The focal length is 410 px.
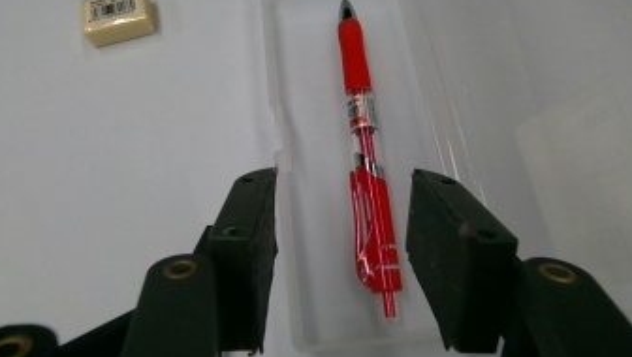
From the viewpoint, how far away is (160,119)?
7.50 inches

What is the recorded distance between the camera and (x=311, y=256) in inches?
6.54

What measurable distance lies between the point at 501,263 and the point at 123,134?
0.569ft

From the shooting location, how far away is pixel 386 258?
15.5 centimetres

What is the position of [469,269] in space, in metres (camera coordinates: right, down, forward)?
(0.027, 0.016, 0.072)

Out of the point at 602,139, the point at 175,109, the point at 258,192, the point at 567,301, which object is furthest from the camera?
the point at 175,109

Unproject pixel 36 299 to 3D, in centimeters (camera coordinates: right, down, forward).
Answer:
(-11.5, 5.0, 16.4)

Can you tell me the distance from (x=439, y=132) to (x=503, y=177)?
0.032 meters

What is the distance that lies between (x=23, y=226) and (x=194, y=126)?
8.6 centimetres

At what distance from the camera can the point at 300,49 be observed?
7.90 inches

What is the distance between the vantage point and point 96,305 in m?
0.163

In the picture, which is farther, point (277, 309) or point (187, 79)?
point (187, 79)

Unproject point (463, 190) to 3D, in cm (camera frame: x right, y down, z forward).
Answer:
(3.2, 0.3, 8.9)

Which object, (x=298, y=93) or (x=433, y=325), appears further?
(x=298, y=93)

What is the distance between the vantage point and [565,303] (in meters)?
0.062

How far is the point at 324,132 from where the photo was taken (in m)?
0.185

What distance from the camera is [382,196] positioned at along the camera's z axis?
0.535 ft

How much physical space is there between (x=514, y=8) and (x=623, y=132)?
112 mm

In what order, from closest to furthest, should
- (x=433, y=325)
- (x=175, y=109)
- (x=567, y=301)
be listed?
(x=567, y=301) < (x=433, y=325) < (x=175, y=109)

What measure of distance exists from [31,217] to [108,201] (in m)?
0.035

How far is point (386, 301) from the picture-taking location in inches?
6.01

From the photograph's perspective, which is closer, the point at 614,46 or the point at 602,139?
the point at 602,139

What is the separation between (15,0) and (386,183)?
0.228 metres
